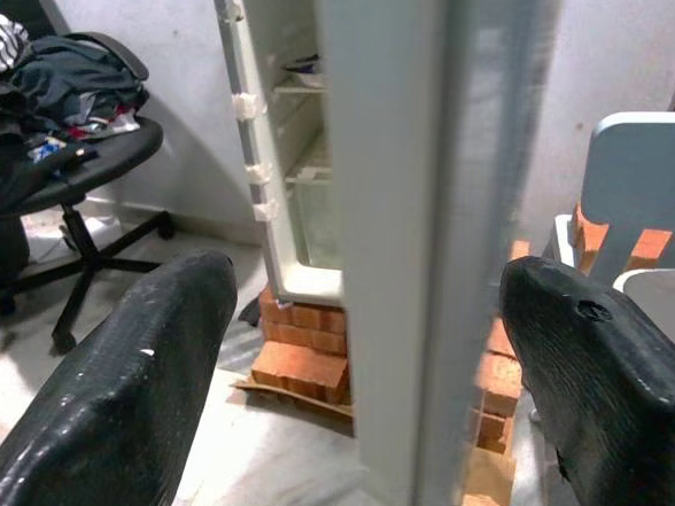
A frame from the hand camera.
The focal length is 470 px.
- nearer item, pixel [612, 264] vs pixel [83, 59]: pixel [612, 264]
- farther from viewpoint pixel [311, 247] vs pixel [185, 430]: pixel [311, 247]
- pixel [266, 210] distance to camera: 86.7 centimeters
